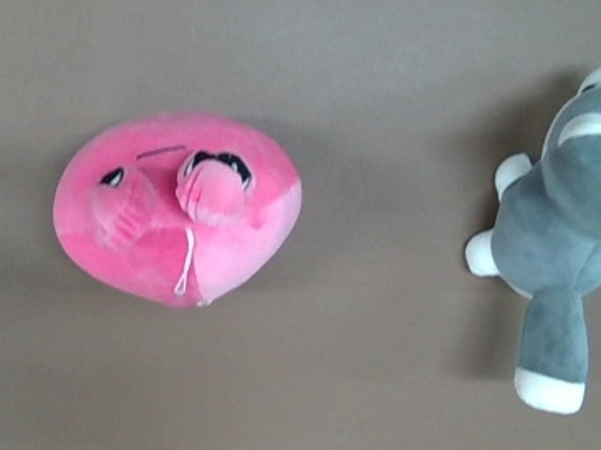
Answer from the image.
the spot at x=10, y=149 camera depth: 544 mm.
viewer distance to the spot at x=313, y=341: 607 mm.
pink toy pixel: x=181, y=209
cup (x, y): Cup not found.
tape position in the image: Not in the image.
